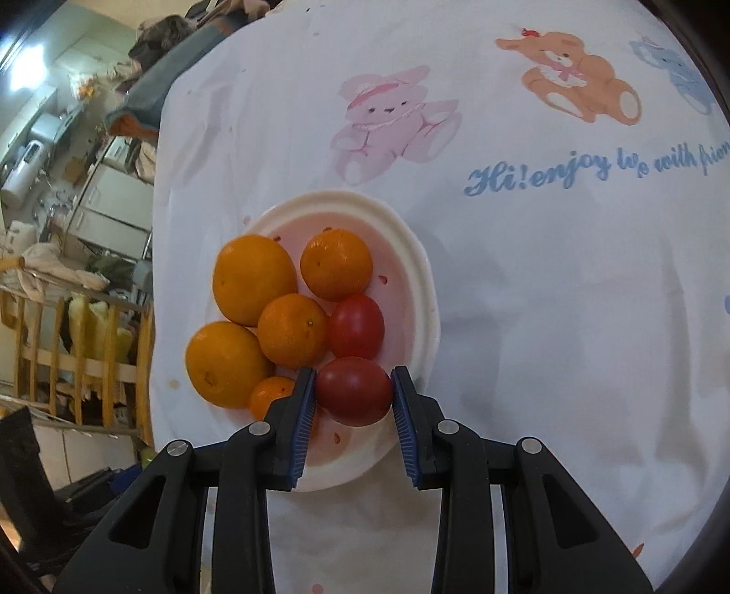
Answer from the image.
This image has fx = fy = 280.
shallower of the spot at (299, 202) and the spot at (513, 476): the spot at (513, 476)
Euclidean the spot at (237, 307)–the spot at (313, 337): 2in
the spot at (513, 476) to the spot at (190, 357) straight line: 7in
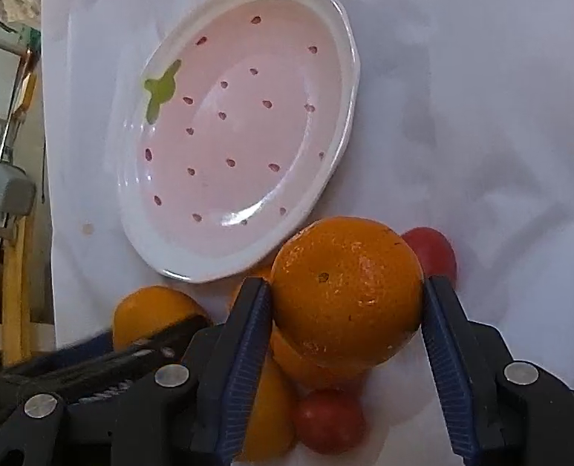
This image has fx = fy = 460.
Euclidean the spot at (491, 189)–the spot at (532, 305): 2in
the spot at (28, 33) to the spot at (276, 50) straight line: 109in
